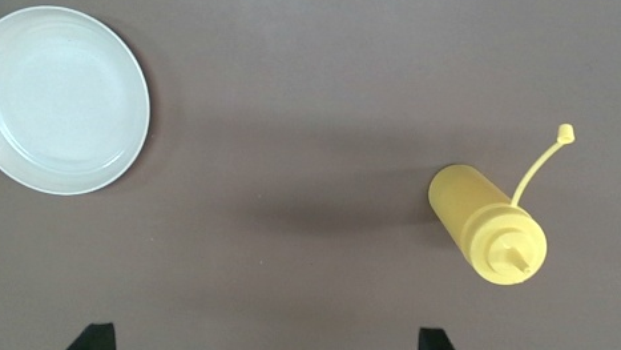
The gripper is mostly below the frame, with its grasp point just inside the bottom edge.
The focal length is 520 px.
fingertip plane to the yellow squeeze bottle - 16.0 cm
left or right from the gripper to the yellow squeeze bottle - right
